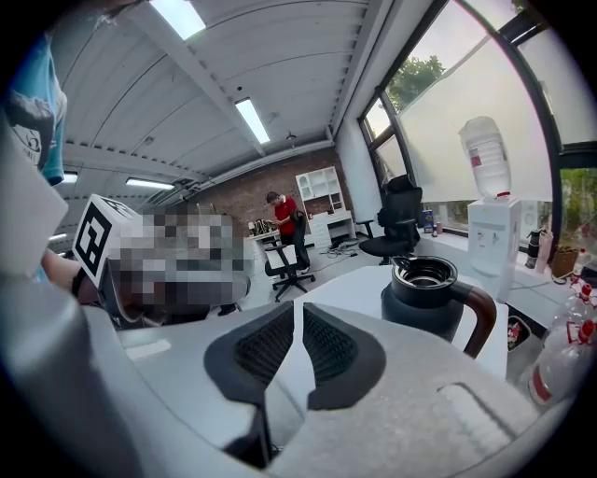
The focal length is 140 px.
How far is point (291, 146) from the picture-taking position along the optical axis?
133.55 inches

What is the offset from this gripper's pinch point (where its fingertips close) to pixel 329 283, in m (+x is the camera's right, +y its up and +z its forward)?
(0.143, -0.152, 0.467)

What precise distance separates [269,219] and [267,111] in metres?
2.527

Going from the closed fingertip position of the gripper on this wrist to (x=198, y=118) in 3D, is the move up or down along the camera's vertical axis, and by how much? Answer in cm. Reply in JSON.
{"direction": "up", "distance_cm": 180.3}

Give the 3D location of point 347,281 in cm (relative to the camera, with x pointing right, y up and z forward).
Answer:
(20.5, -19.2, 54.9)

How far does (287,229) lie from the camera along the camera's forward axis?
2.200 m

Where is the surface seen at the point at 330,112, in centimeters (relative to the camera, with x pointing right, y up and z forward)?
(66.6, 248.2, 229.1)

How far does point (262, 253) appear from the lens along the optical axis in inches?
140.18

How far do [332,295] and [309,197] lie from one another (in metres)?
3.159

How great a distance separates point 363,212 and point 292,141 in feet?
8.077

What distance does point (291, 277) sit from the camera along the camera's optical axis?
1.872 meters

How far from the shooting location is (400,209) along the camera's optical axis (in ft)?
4.613

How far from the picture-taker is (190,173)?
114.47 inches

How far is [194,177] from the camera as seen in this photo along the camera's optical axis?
10.071ft

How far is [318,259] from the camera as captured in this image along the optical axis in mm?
2791

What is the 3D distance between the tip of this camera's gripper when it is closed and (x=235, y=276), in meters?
0.061

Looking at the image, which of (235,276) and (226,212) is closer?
(235,276)

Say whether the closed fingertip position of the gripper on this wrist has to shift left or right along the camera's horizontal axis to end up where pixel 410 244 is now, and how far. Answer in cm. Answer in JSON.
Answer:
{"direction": "right", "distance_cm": 107.3}

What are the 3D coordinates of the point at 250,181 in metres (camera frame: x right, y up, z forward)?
(-1.290, 1.458, 3.608)

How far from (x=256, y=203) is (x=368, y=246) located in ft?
10.278

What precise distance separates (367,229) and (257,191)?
3.000 metres

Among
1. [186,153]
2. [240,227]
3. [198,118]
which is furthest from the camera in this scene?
[240,227]

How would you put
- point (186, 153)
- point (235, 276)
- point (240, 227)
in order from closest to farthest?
1. point (235, 276)
2. point (186, 153)
3. point (240, 227)

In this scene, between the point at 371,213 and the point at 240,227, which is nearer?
the point at 371,213

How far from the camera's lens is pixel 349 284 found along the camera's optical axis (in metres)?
0.528

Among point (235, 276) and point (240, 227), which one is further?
point (240, 227)

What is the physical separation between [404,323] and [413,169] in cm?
220.6
